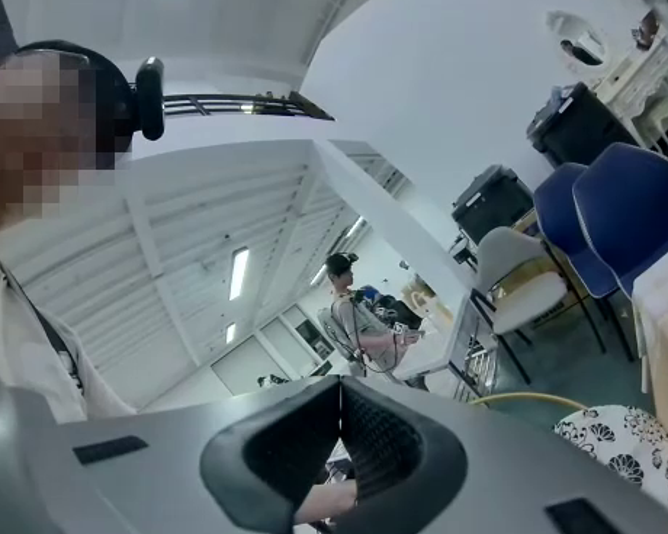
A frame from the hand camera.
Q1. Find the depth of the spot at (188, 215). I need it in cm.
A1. 167.2 centimeters

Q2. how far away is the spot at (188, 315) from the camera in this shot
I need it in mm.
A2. 2541 millimeters

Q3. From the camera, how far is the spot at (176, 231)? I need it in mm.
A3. 1683 millimeters

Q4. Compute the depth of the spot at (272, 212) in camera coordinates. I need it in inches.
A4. 97.9 inches

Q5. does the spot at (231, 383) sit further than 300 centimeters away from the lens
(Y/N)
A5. Y

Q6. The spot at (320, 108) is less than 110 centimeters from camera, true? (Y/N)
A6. N

